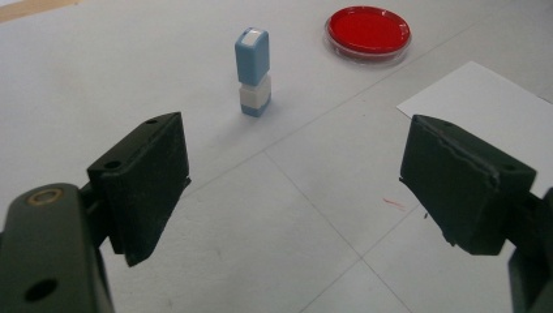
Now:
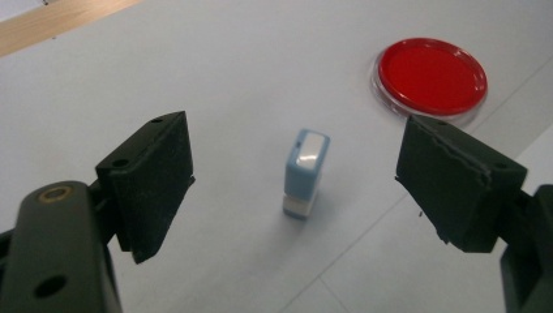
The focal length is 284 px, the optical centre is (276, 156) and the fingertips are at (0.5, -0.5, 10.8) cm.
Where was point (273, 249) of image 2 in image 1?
[231, 134]
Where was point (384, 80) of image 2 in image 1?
[332, 34]
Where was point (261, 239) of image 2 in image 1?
[222, 127]
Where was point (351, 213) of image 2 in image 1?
[295, 114]
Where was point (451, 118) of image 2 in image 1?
[384, 55]
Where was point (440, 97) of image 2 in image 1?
[375, 41]
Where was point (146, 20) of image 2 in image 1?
out of view
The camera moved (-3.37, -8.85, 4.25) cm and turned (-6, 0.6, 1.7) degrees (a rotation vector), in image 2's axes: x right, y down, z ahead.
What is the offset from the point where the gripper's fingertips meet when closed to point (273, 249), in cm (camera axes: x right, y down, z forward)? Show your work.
Same point in image 1: (231, 134)
Lens distortion: small
Corrected for the turn = (231, 134) rotated by (6, -0.6, -1.7) degrees = (226, 105)
Disparity in y = 105 − 249 = -144 px
Pixels from centre = 105 − 156 = -51 px
Depth = (focal length × move down − pixels from centre × move ahead) / disparity = (284 × (-8.85) − (-51) × 4.25) / (-144) = (-2513.4 − (-216.75)) / (-144) = -2296.65 / (-144) = 15.9 cm
Right of the camera = (x − centre x) × depth / focal length = (273 − 276) × 15.9 / 284 = -0.2 cm
Down from the camera = (y − centre y) × depth / focal length = (249 − 156) × 15.9 / 284 = 5.2 cm
Offset = (right, down, depth) − fingertips = (-0.2, 5.2, 15.9) − (0.5, -0.5, 10.8) = (-0.7, 5.7, 5.1) cm
Between the fingers? no
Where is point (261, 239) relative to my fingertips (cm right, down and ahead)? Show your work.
Same point in image 1: (222, 127)
Lens distortion: small
Corrected for the turn = (222, 127) rotated by (6, -0.6, -1.7) degrees = (217, 98)
Disparity in y = 98 − 239 = -141 px
Pixels from centre = 98 − 156 = -58 px
Depth = (focal length × move down − pixels from centre × move ahead) / disparity = (284 × (-8.85) − (-58) × 4.25) / (-141) = (-2513.4 − (-246.5)) / (-141) = -2266.9 / (-141) = 16.1 cm
Right of the camera = (x − centre x) × depth / focal length = (261 − 276) × 16.1 / 284 = -0.9 cm
Down from the camera = (y − centre y) × depth / focal length = (239 − 156) × 16.1 / 284 = 4.7 cm
Offset = (right, down, depth) − fingertips = (-0.9, 4.7, 16.1) − (0.5, -0.5, 10.8) = (-1.4, 5.2, 5.3) cm
Between the fingers? no
